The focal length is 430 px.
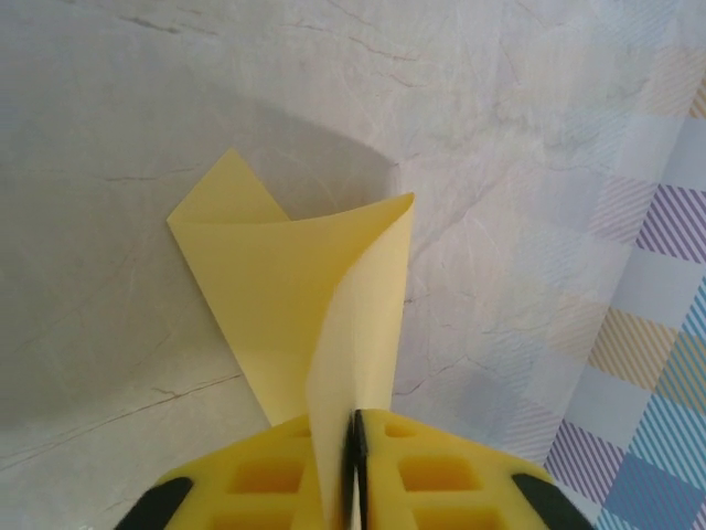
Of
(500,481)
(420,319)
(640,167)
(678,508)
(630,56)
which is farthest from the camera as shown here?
(678,508)

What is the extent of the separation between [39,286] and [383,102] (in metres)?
0.096

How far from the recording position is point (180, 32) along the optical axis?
0.079 metres

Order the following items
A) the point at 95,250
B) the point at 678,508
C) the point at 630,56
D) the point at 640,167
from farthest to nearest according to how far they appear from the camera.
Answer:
1. the point at 678,508
2. the point at 640,167
3. the point at 630,56
4. the point at 95,250

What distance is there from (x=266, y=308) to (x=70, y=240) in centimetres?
4.5

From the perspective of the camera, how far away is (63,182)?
0.074 metres

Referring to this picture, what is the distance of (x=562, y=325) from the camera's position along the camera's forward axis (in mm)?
384

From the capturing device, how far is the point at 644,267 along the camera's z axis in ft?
1.847

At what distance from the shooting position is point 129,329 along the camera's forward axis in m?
0.091

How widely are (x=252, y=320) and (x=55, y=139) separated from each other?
0.184 ft

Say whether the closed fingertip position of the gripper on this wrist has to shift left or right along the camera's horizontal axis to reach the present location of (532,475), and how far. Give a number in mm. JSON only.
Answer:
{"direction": "right", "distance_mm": 26}

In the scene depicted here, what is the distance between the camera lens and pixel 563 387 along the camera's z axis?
0.490m

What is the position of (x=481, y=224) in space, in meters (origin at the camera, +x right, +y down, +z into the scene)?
(0.062, -0.019, 0.198)

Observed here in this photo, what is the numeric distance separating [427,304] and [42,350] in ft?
0.456

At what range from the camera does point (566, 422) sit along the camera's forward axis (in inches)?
24.13

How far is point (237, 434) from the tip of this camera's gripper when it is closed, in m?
0.049

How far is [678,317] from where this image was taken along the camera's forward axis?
538mm

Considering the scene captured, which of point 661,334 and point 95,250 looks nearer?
point 95,250

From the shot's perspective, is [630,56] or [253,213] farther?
[630,56]

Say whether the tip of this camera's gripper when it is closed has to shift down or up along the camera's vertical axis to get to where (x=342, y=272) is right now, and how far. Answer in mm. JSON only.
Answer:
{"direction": "up", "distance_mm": 34}

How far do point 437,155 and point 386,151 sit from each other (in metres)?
0.029

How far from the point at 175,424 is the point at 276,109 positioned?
0.081 m

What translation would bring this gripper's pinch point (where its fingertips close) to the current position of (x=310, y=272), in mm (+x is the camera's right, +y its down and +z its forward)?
(-10, -34, 14)

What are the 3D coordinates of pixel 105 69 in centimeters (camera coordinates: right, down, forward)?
(-4.1, -3.3, 7.3)

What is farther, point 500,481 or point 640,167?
point 640,167

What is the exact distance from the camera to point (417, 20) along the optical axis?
0.124m

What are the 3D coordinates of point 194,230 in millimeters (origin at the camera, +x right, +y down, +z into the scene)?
(-33, -8, 93)
